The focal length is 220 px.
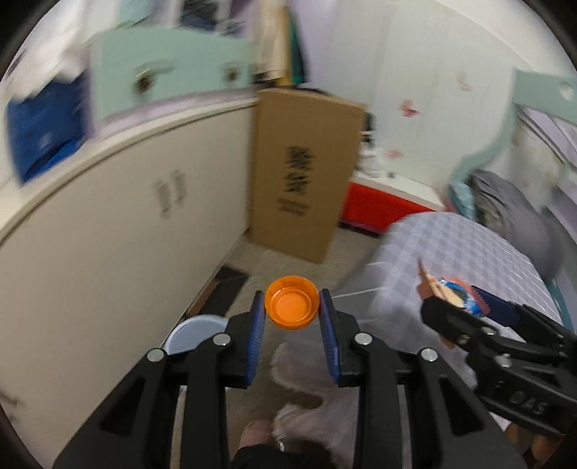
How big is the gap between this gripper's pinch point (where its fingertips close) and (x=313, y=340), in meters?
0.270

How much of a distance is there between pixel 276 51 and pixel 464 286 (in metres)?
1.128

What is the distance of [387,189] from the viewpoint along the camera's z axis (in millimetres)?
1238

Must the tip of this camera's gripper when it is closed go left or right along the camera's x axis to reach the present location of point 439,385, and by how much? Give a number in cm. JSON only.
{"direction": "right", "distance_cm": 4.7}

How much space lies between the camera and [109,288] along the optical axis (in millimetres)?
403

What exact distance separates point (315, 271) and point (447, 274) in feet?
3.078

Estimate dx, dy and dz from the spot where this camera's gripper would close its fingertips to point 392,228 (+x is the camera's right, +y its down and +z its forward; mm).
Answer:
(161, -56, 194)

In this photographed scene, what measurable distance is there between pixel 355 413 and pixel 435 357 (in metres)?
0.156

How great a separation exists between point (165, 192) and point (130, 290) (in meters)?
0.293

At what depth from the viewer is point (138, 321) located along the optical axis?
536 mm

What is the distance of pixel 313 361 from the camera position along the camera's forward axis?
0.358m

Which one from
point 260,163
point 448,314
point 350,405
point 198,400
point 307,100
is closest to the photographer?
point 198,400

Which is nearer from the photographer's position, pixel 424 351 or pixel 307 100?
pixel 424 351

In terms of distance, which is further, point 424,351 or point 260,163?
point 260,163

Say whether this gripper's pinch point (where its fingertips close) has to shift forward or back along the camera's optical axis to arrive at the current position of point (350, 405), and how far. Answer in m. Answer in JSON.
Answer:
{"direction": "forward", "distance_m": 0.038}

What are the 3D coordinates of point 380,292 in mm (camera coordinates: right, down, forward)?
(97, 55, 220)

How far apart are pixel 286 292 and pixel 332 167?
33.25 inches

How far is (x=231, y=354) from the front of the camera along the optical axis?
70 mm

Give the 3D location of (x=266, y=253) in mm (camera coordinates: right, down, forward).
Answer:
(-131, 66, 1227)

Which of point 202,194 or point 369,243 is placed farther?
point 369,243

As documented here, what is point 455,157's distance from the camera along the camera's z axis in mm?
1183

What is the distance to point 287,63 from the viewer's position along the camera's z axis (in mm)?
821

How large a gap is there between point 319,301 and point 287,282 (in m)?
0.022

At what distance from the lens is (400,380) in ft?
0.202

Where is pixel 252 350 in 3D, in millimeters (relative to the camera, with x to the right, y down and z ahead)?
(-14, 40, 75)

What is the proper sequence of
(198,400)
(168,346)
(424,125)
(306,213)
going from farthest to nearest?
(424,125), (306,213), (168,346), (198,400)

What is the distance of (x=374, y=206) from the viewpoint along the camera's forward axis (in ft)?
4.229
